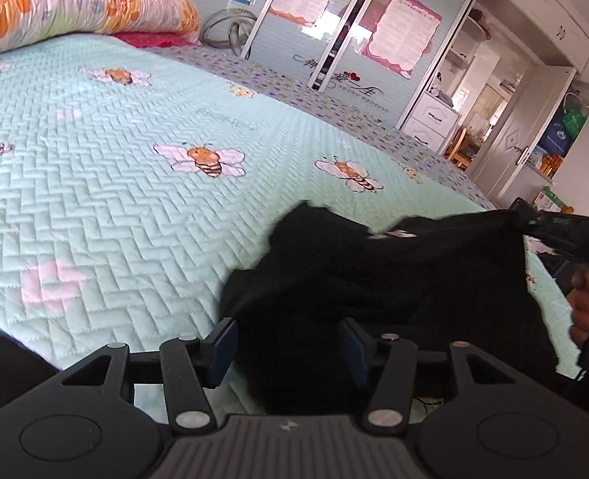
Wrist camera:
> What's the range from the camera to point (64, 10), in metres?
0.50
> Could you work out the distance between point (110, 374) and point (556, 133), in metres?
3.23
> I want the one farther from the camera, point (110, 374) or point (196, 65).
point (196, 65)
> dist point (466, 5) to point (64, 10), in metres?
2.64
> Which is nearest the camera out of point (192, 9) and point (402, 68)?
point (192, 9)
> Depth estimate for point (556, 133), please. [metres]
2.05
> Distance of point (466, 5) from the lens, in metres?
1.79
